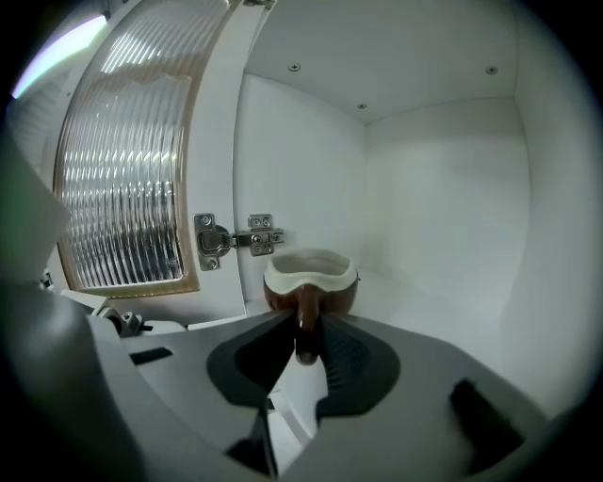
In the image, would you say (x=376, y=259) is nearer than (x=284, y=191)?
No

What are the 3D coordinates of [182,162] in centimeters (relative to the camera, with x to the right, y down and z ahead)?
(-12.1, -7.7, 10.6)

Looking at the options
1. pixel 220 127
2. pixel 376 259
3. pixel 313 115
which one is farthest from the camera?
pixel 376 259

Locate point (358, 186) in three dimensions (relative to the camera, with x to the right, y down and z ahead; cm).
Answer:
(10.2, -9.8, 24.3)

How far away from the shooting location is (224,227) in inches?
5.49

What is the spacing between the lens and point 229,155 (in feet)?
0.42

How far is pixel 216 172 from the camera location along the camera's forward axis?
0.12 meters

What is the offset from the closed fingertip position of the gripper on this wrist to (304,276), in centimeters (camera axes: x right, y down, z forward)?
(0.8, -2.2, 0.9)

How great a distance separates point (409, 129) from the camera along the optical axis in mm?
167

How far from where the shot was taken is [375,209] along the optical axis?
0.839 feet

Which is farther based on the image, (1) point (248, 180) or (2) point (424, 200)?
(2) point (424, 200)

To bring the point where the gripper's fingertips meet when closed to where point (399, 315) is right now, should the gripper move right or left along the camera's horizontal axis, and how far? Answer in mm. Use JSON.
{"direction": "right", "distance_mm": 158}

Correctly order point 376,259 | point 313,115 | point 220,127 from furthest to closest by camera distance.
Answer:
point 376,259 > point 313,115 > point 220,127

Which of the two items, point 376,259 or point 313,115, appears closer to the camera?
point 313,115

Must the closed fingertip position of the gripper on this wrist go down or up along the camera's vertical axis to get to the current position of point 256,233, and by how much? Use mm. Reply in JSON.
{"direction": "up", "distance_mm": 59}

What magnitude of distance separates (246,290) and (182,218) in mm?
111

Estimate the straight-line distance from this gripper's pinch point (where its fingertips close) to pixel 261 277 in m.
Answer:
0.08

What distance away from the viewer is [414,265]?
205 mm

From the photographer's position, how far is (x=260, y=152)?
0.472 ft

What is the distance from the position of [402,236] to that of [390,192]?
82 mm

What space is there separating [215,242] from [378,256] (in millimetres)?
278

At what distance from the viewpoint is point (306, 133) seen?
168mm

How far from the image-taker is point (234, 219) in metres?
0.14

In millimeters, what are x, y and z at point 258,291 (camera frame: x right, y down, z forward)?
(-58, 68, 175)

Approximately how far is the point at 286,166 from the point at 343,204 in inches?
4.48

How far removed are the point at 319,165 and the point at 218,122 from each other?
14.0 centimetres

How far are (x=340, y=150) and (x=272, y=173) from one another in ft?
0.42
